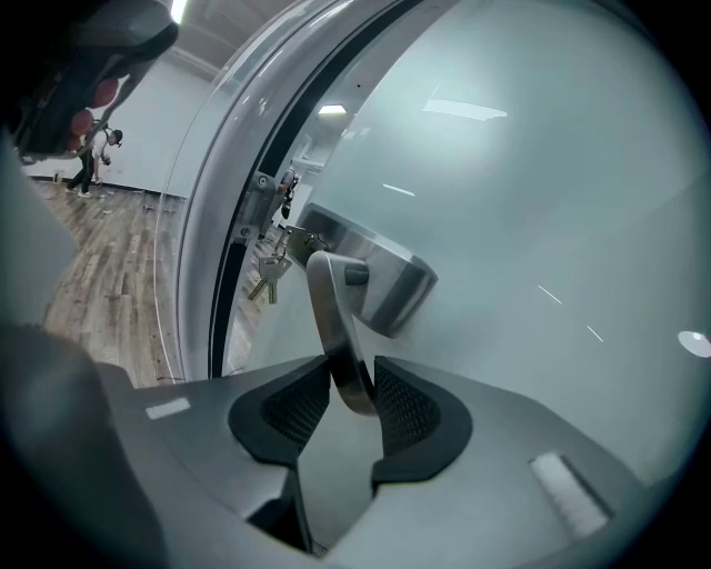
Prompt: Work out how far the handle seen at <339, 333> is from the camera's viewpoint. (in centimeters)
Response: 9.9

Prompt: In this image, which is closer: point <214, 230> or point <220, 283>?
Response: point <214, 230>

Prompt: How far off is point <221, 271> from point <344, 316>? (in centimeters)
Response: 16.9

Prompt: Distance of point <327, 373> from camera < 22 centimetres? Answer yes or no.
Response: yes

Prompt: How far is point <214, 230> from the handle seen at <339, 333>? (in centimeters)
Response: 15.7

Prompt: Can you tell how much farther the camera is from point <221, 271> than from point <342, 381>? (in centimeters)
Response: 6.6

